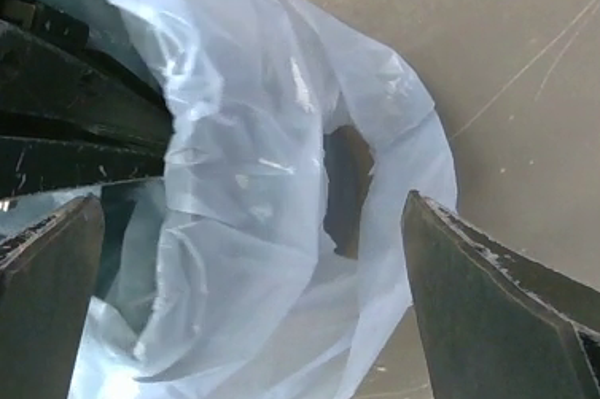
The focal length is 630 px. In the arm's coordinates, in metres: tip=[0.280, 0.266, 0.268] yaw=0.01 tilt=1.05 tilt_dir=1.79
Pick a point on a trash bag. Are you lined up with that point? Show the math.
Trash bag: at (183, 337)
Spot straight below the gripper: (393, 211)
Error right in the picture ≈ -0.026 m
Error up in the picture ≈ -0.035 m
Picture right, in the arm's axes = (cos(yaw), sin(yaw)) = (cos(0.01), sin(0.01)) = (1.000, 0.010)
Picture up, in the arm's axes = (-sin(yaw), cos(yaw)) = (-0.010, 1.000)
Move = error right × picture right + error up × picture up = -0.026 × (1.000, 0.010) + (-0.035) × (-0.010, 1.000) = (-0.026, -0.035) m
Goal = tip + move = (0.280, 0.266) + (-0.026, -0.035) = (0.254, 0.231) m
Length of the move = √((-0.026)² + (-0.035)²) = 0.044 m
Lined up (within 0.02 m)? 0.044 ≥ 0.02, so no
